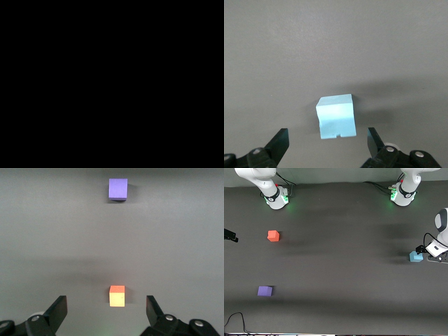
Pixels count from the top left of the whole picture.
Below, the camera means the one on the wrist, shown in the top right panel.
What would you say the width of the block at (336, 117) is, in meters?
roughly 0.057 m
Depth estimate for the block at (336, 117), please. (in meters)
roughly 0.214 m
